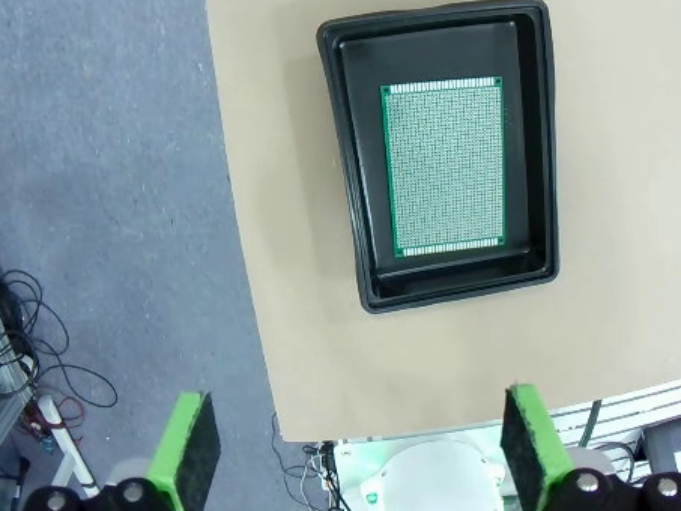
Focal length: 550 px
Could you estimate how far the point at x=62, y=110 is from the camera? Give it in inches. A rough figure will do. 46 inches.
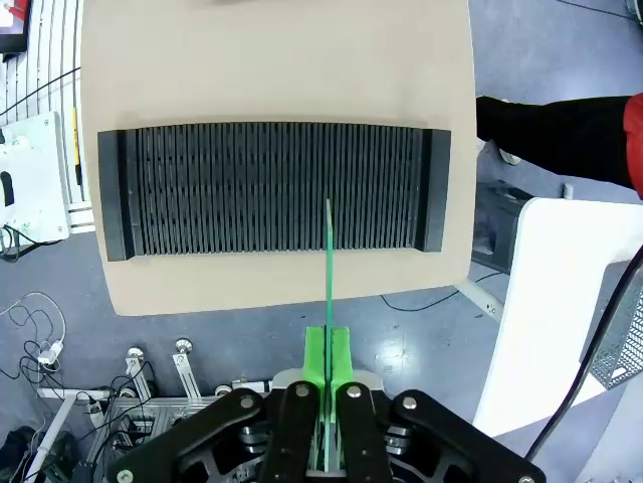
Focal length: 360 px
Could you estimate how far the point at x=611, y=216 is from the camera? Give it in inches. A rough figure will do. 25 inches.
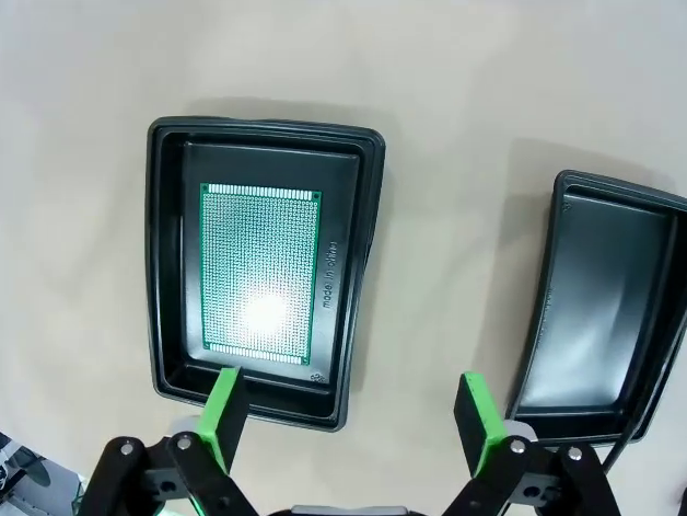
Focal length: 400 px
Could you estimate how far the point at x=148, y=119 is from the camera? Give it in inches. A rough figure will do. 9 inches.
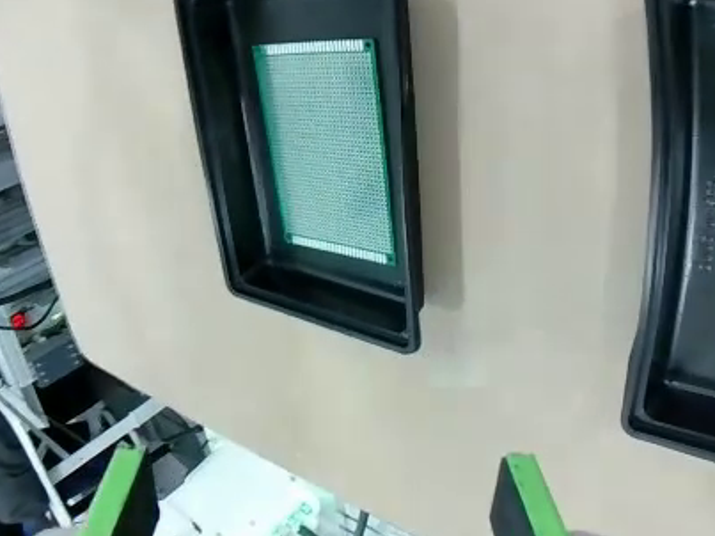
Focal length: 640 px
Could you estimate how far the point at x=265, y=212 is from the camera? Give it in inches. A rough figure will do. 15 inches.
